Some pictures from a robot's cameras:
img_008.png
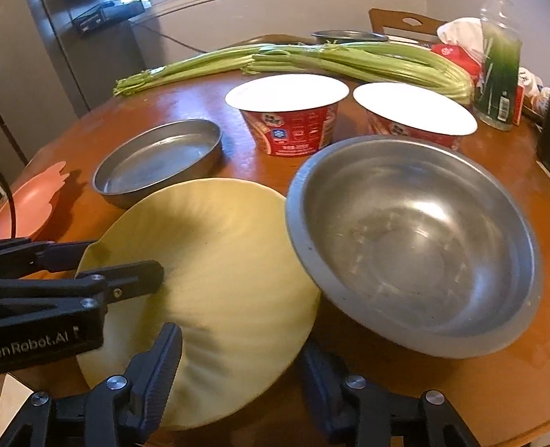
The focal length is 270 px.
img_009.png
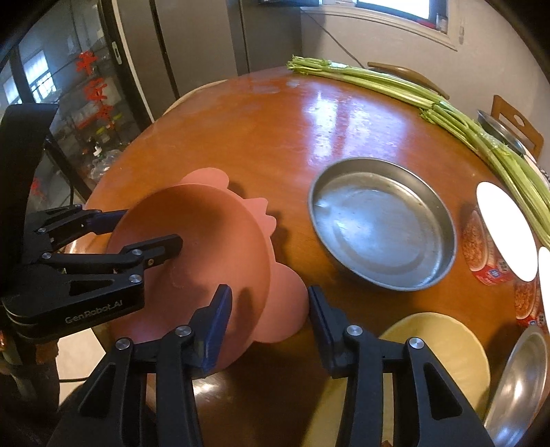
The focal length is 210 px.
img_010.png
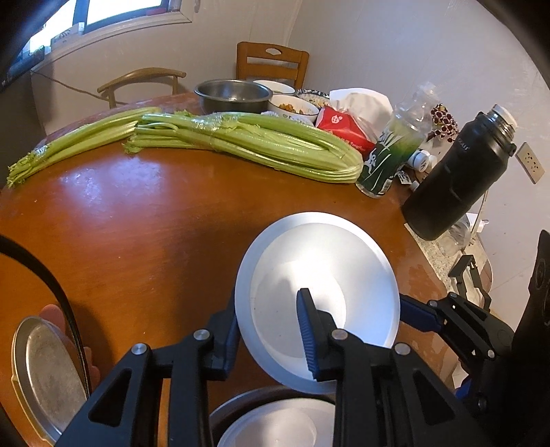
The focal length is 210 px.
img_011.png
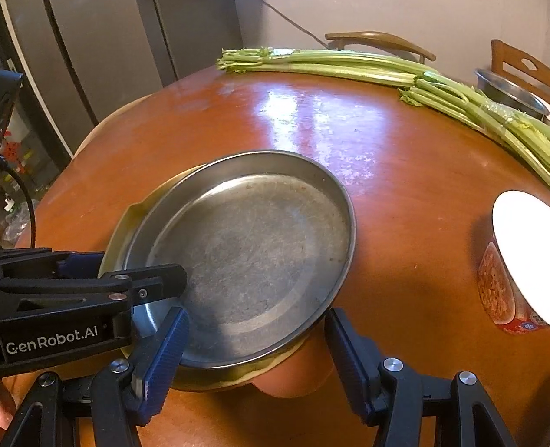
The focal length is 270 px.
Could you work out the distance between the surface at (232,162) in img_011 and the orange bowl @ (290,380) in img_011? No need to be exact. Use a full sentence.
The 3D distance between the surface at (232,162) in img_011 and the orange bowl @ (290,380) in img_011 comes to 14 cm.
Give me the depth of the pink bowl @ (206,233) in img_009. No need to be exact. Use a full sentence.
Seen from the camera, the pink bowl @ (206,233) in img_009 lies at a depth of 16 cm.
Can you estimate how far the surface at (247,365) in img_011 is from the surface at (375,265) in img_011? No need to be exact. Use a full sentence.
From the surface at (375,265) in img_011 to the surface at (247,365) in img_011 it is 11 cm.
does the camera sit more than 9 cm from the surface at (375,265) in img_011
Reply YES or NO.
YES.
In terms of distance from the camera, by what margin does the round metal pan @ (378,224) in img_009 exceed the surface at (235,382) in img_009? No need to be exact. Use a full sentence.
Behind the surface at (235,382) in img_009, at a greater camera distance, sits the round metal pan @ (378,224) in img_009, by 5 cm.
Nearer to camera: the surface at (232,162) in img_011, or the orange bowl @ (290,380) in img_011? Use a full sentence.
Between the surface at (232,162) in img_011 and the orange bowl @ (290,380) in img_011, the one closer to the camera is the orange bowl @ (290,380) in img_011.
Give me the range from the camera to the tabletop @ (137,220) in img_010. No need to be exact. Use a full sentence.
By my estimate, the tabletop @ (137,220) in img_010 is 22 cm from the camera.
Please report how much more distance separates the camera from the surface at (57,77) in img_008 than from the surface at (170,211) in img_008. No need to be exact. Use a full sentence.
The depth offset of the surface at (57,77) in img_008 relative to the surface at (170,211) in img_008 is 46 cm.
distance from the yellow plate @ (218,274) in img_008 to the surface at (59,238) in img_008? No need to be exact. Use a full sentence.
The real-world distance between the yellow plate @ (218,274) in img_008 and the surface at (59,238) in img_008 is approximately 19 cm.
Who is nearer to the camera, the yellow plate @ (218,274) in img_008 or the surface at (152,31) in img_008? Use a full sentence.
The nearer to the camera, of the yellow plate @ (218,274) in img_008 and the surface at (152,31) in img_008, is the yellow plate @ (218,274) in img_008.
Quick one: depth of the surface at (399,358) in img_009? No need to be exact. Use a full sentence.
From the lens, the surface at (399,358) in img_009 is about 6 cm away.
